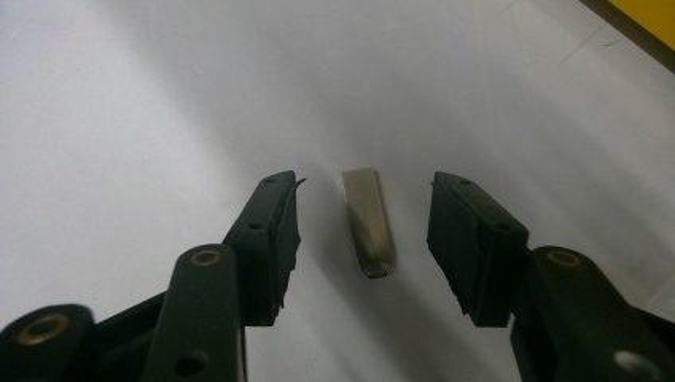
I'd like to know the width of the small metal strip. (in inches) Number only.
0.5
Can you estimate how long the small metal strip is, in inches? Number only.
1.6
